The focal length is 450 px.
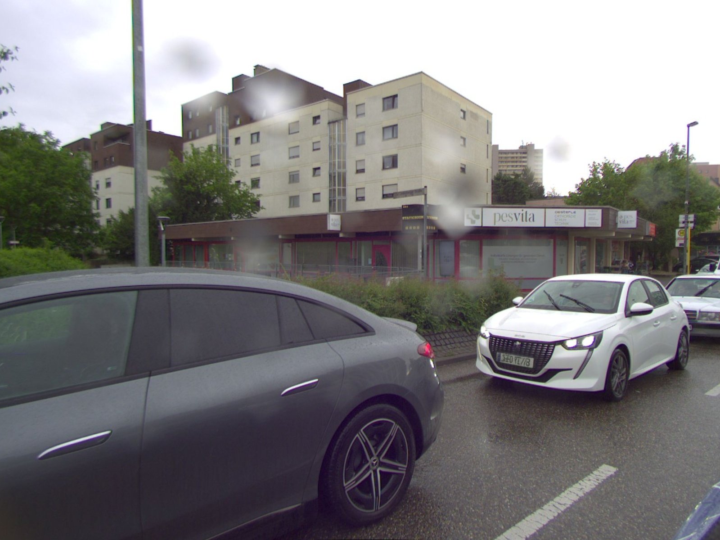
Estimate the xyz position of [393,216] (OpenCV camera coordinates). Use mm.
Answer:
(1702, -2577, 22192)

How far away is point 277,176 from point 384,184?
15.8 m

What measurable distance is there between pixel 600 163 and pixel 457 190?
1470 centimetres

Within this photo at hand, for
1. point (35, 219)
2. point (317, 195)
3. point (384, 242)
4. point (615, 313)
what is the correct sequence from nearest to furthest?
point (615, 313), point (384, 242), point (35, 219), point (317, 195)

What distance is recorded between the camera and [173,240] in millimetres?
38575

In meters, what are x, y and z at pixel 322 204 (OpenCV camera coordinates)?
(-3.97, -6.78, 48.29)

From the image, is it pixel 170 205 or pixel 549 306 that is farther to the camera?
pixel 170 205

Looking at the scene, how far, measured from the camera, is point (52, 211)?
3701 centimetres

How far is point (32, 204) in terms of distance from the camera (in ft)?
113

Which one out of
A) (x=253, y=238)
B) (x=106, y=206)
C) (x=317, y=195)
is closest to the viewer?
(x=253, y=238)

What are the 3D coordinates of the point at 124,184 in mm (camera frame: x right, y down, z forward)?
(-31469, -10975, 60414)

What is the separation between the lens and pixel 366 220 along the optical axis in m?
23.4

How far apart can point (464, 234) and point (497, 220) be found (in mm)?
1759

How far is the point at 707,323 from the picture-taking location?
888 centimetres

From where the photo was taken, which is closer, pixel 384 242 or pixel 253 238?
pixel 384 242

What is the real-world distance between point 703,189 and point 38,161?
6118cm

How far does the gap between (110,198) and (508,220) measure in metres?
58.3

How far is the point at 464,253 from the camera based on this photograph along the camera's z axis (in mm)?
21590

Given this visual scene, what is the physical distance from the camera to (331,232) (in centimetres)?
2668

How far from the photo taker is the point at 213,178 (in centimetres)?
4477

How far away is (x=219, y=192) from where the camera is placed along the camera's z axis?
148 ft

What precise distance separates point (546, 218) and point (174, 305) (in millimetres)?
20678

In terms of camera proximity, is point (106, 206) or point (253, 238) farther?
point (106, 206)
